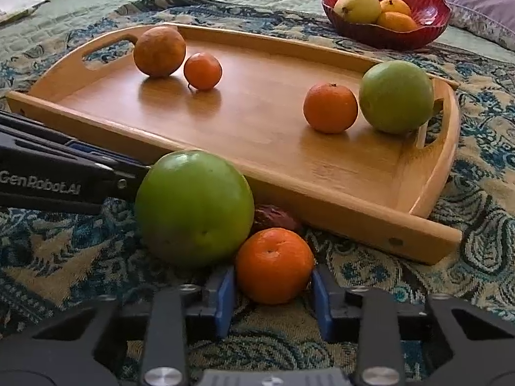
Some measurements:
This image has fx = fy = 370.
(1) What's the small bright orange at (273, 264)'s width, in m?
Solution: 0.033
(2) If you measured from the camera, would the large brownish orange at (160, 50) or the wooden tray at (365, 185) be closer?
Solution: wooden tray
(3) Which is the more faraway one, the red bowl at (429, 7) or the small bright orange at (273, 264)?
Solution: red bowl
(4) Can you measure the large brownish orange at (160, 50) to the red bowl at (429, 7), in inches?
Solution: 18.7
